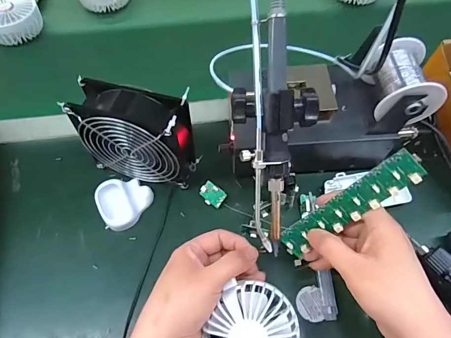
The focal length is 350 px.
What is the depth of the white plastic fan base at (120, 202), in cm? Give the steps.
Endpoints: (94, 199), (153, 199)
True size: about 7.0 cm
Size in the image = 153 - 94 = 59 px
Distance from the camera = focal length * true size / size in the image = 350 * 7.0 / 59 = 41.5 cm
